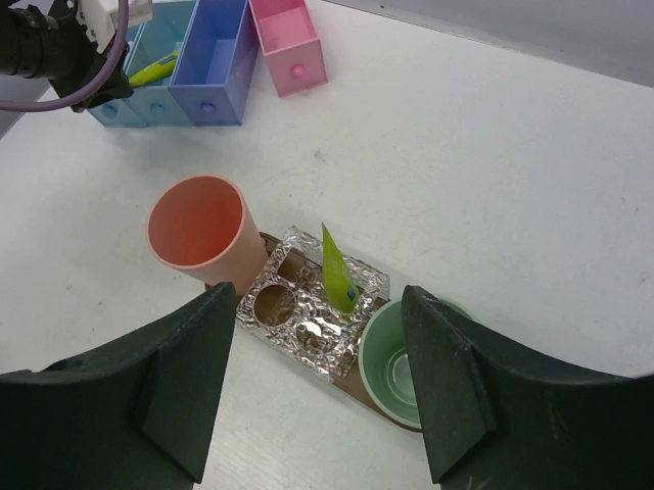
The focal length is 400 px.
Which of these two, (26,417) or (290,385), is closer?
(26,417)

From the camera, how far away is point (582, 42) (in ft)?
1.719

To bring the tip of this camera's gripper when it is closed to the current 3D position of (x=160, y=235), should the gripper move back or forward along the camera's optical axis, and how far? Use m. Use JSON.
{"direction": "forward", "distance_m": 0.197}

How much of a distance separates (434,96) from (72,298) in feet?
1.747

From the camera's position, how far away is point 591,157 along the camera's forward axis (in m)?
0.466

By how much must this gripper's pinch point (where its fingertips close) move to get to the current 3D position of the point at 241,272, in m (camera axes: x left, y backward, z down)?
(0.072, -0.214, 0.007)

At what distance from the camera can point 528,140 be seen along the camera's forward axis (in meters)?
0.486

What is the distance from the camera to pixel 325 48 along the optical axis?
595mm

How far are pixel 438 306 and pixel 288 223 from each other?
1.261ft

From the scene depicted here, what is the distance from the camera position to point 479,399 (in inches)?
3.06

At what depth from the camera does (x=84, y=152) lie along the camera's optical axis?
58.7 cm

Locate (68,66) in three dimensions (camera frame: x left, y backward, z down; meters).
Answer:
(0.250, -0.388, -0.173)

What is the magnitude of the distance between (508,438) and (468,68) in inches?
22.48

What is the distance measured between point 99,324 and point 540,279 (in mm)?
503

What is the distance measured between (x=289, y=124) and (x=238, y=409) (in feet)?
1.195

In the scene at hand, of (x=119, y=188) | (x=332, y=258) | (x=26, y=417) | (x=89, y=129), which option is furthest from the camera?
(x=89, y=129)

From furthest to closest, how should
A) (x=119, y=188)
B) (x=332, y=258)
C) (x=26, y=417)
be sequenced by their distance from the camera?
(x=119, y=188) > (x=332, y=258) > (x=26, y=417)

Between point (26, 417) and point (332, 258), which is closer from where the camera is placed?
point (26, 417)

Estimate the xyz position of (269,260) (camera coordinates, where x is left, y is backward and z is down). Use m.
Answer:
(0.049, -0.358, 0.015)

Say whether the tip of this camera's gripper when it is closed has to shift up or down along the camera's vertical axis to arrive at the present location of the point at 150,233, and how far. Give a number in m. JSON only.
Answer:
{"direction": "up", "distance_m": 0.027}

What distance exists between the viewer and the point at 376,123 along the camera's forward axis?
1.735 ft

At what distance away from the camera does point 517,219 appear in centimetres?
45.0

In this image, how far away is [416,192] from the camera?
1.582 ft

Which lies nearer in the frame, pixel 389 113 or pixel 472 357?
pixel 472 357

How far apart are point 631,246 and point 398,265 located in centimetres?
24.5

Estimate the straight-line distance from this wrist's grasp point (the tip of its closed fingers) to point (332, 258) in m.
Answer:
0.155

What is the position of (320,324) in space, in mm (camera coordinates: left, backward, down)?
(4, -330, 66)
